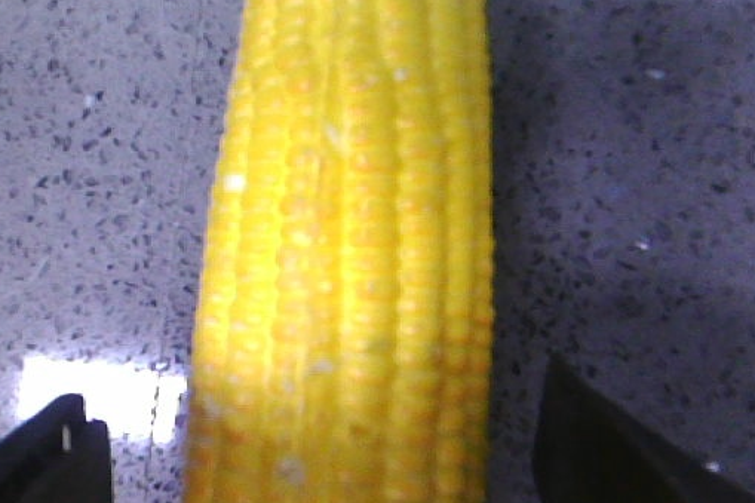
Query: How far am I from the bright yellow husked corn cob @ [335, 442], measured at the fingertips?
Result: 11mm
